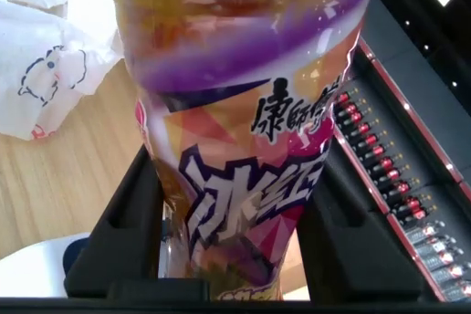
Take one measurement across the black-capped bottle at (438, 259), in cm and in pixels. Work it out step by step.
Physical span: about 18.4 cm
Endpoints: (425, 265), (463, 251)
Span in the image = sqrt((463 - 425)^2 + (265 - 251)^2) = 40 px
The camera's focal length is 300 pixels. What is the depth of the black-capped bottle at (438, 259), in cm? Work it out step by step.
Depth = focal length * physical span / span in the image = 300 * 18.4 / 40 = 138.0 cm
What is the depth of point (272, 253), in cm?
9.5
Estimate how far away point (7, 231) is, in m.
0.166
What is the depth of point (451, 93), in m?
1.671
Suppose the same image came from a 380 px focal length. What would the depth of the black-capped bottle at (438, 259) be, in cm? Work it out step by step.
Depth = focal length * physical span / span in the image = 380 * 18.4 / 40 = 174.8 cm
